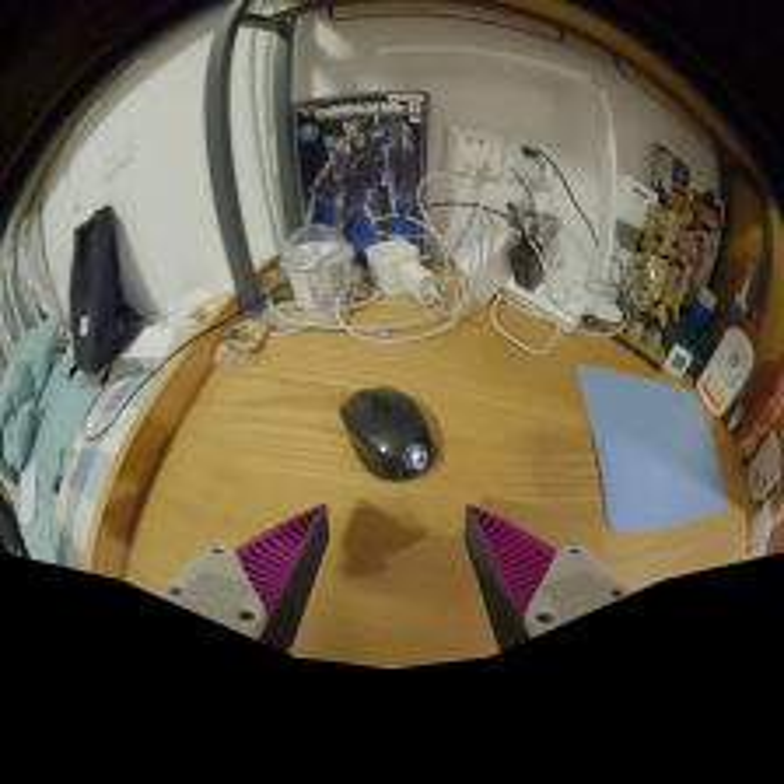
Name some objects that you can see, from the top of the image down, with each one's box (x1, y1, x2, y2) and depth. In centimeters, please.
robot model box: [294, 91, 427, 266]; 33.4 cm
wall power outlet: [444, 126, 504, 178]; 35.4 cm
clear plastic cup: [280, 224, 357, 312]; 34.1 cm
black power plug: [511, 231, 542, 290]; 34.4 cm
white power adapter: [368, 238, 420, 294]; 38.3 cm
white power adapter: [402, 262, 441, 304]; 37.7 cm
white power strip: [504, 276, 584, 332]; 35.3 cm
black computer mouse: [340, 388, 434, 480]; 23.7 cm

